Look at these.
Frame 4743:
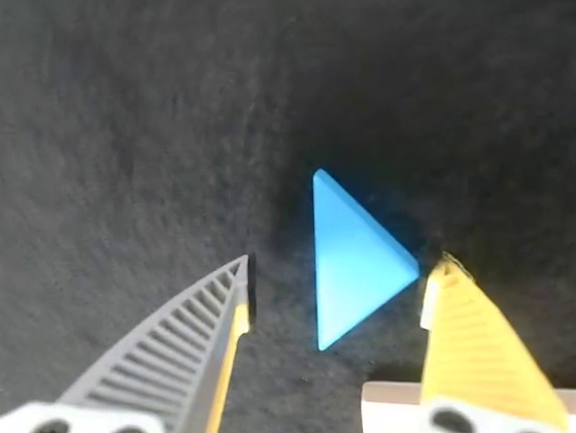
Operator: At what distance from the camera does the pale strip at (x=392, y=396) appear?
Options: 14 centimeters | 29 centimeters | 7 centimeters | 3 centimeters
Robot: 14 centimeters
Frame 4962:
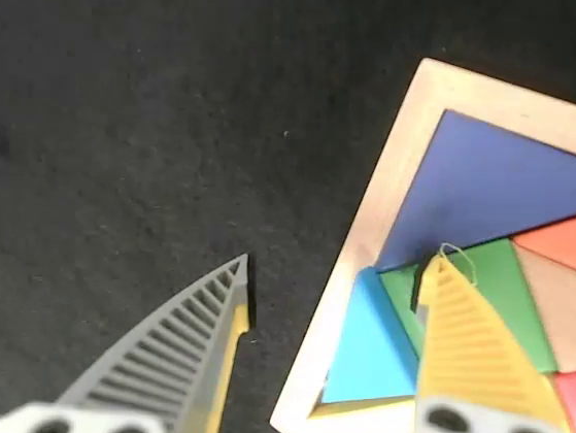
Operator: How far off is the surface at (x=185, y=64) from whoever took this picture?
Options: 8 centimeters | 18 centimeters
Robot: 18 centimeters
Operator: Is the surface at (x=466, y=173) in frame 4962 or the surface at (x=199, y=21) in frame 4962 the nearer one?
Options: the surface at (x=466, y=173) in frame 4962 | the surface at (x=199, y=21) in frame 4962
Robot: the surface at (x=466, y=173) in frame 4962
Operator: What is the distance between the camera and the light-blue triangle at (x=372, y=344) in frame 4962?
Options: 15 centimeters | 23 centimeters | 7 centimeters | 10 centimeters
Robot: 15 centimeters
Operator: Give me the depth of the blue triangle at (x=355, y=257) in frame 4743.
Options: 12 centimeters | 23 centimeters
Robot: 12 centimeters
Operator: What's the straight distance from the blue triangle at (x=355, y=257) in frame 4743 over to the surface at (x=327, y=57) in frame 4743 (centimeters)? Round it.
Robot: 5 centimeters
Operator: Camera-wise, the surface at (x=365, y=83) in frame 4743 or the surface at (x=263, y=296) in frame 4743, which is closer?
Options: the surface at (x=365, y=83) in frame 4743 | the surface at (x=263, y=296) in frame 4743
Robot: the surface at (x=365, y=83) in frame 4743
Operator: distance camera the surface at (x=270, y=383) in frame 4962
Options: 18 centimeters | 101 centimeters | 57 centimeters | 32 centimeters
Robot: 18 centimeters
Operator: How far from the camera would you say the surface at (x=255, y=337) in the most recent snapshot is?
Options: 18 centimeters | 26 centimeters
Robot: 18 centimeters
